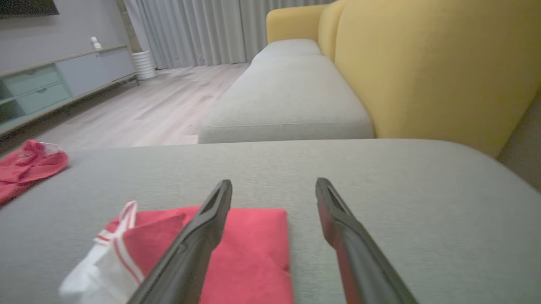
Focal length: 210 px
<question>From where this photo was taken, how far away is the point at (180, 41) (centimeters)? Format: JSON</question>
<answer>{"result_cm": 343.3}</answer>
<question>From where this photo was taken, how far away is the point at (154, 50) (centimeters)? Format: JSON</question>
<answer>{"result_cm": 352.0}</answer>
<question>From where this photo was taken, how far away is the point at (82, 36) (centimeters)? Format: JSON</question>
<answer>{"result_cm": 226.6}</answer>
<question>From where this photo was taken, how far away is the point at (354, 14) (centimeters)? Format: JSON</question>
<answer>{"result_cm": 94.5}</answer>
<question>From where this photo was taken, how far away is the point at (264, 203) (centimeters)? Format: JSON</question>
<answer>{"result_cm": 29.4}</answer>
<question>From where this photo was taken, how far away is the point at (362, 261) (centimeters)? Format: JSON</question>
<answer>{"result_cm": 6.5}</answer>
